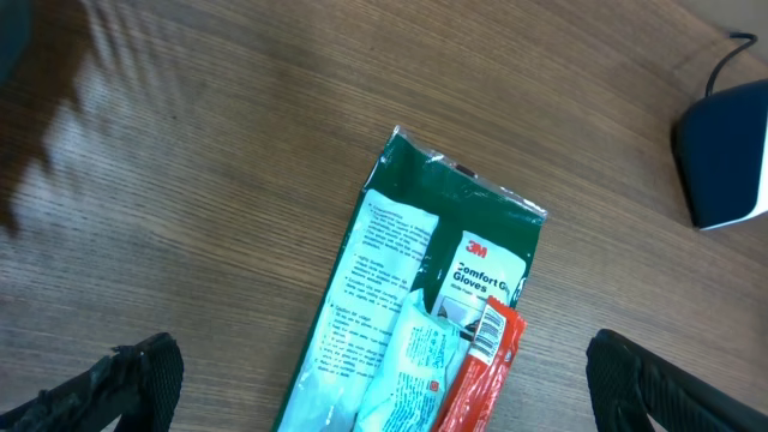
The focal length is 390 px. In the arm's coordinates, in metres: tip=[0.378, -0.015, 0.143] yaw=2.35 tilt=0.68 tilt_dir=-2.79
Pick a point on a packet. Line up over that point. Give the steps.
Packet: pixel (465, 412)
Spot straight below the gripper: (302, 308)
Gap right in the image: about 0.085 m
Gap up in the image: about -0.055 m
Image right, in the arm's axes = (cos(yaw), sin(yaw)) = (cos(2.35), sin(2.35)) = (-0.703, 0.711)
Image up, in the arm's axes = (-sin(yaw), cos(yaw)) = (-0.711, -0.703)
Move = gap right * image right + gap up * image up = 0.085 * (-0.703, 0.711) + (-0.055) * (-0.711, -0.703) = (-0.021, 0.099) m
Target = tip + move = (0.378, -0.015) + (-0.021, 0.099) = (0.357, 0.084) m
Distance to move = sqrt((-0.021)^2 + 0.099^2) = 0.101 m
Lined up already (within 0.02 m)? 0.101 >= 0.02, so no
